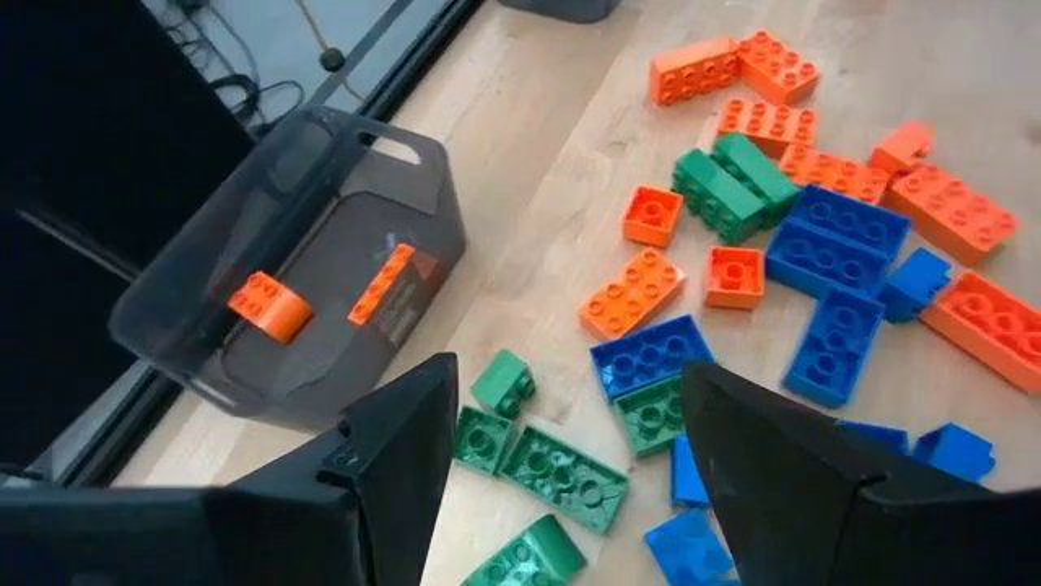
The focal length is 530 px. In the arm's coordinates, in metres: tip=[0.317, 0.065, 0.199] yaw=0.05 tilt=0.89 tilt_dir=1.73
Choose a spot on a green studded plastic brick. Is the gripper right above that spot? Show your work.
Green studded plastic brick: pixel (576, 485)
Going straight down, the gripper lands at: (598, 524)
Gap right in the picture ~ -0.011 m
Gap up in the picture ~ 0.020 m
Picture right, in the arm's axes = (cos(yaw), sin(yaw)) = (cos(0.05), sin(0.05)) = (0.999, 0.050)
Picture up, in the arm's axes = (-sin(yaw), cos(yaw)) = (-0.050, 0.999)
Move = gap right * picture right + gap up * picture up = -0.011 * (0.999, 0.050) + 0.020 * (-0.050, 0.999) = (-0.012, 0.019) m
Goal = tip + move = (0.317, 0.065) + (-0.012, 0.019) = (0.305, 0.084) m
Distance to move = sqrt((-0.012)**2 + 0.019**2) = 0.022 m
Lined up (within 0.02 m)? 0.022 >= 0.02, so no
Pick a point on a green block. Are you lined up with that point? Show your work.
Green block: pixel (505, 388)
Going straight down, the gripper lands at: (598, 524)
Gap right in the picture ~ -0.048 m
Gap up in the picture ~ 0.072 m
Picture right, in the arm's axes = (cos(yaw), sin(yaw)) = (cos(0.05), sin(0.05)) = (0.999, 0.050)
Picture up, in the arm's axes = (-sin(yaw), cos(yaw)) = (-0.050, 0.999)
Move = gap right * picture right + gap up * picture up = -0.048 * (0.999, 0.050) + 0.072 * (-0.050, 0.999) = (-0.052, 0.070) m
Goal = tip + move = (0.317, 0.065) + (-0.052, 0.070) = (0.265, 0.135) m
Distance to move = sqrt((-0.052)**2 + 0.070**2) = 0.087 m
Lined up (within 0.02 m)? 0.087 >= 0.02, so no
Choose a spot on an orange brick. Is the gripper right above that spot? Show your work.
Orange brick: pixel (630, 300)
Going straight down, the gripper lands at: (598, 524)
Gap right in the picture ~ 0.028 m
Gap up in the picture ~ 0.127 m
Picture right, in the arm's axes = (cos(yaw), sin(yaw)) = (cos(0.05), sin(0.05)) = (0.999, 0.050)
Picture up, in the arm's axes = (-sin(yaw), cos(yaw)) = (-0.050, 0.999)
Move = gap right * picture right + gap up * picture up = 0.028 * (0.999, 0.050) + 0.127 * (-0.050, 0.999) = (0.022, 0.128) m
Goal = tip + move = (0.317, 0.065) + (0.022, 0.128) = (0.339, 0.193) m
Distance to move = sqrt(0.022**2 + 0.128**2) = 0.130 m
Lined up (within 0.02 m)? 0.130 >= 0.02, so no
